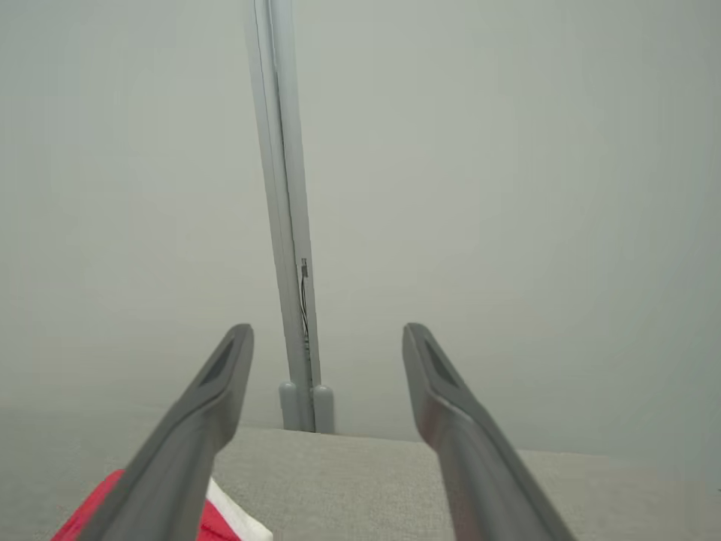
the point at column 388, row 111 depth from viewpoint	0.565 m.
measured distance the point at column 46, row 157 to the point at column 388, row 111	0.634 m.
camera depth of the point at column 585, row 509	0.326 m.
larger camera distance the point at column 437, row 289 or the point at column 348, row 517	The point at column 437, row 289.
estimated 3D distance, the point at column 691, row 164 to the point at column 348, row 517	0.609 m.
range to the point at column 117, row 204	0.658 m.
